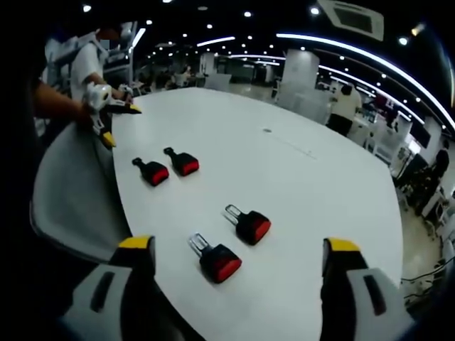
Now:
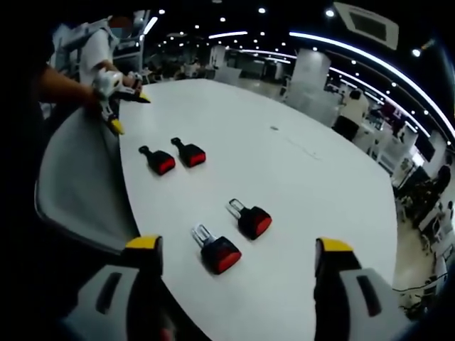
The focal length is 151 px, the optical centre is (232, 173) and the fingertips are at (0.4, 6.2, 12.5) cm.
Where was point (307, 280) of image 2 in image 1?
[313, 282]
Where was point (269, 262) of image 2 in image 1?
[271, 267]
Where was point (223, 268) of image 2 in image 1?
[223, 277]
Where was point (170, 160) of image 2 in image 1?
[163, 170]
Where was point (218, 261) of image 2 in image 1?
[218, 269]
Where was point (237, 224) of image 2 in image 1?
[235, 231]
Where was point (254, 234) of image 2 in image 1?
[253, 240]
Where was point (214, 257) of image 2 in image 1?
[213, 266]
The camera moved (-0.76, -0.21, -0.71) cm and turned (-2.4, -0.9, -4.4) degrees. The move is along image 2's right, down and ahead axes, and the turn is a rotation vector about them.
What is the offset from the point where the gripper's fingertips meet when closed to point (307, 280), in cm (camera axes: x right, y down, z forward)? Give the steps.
Match in image 1: (313, 282)
Lens distortion: too large to triangulate
Depth by eye ~ 19.2 cm
Right of the camera ~ 13.3 cm
Down from the camera ~ 19.0 cm
Offset = (right, down, depth) - fingertips = (13.3, 19.0, 19.2) - (0.4, 6.2, 12.5) = (12.9, 12.8, 6.7) cm
Between the fingers? no
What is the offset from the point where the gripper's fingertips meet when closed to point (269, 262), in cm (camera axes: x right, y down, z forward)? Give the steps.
Match in image 1: (271, 267)
Lens distortion: too large to triangulate
Depth by eye ~ 21.8 cm
Right of the camera ~ 6.2 cm
Down from the camera ~ 15.1 cm
Offset = (right, down, depth) - fingertips = (6.2, 15.1, 21.8) - (0.4, 6.2, 12.5) = (5.8, 8.9, 9.3) cm
Between the fingers? no
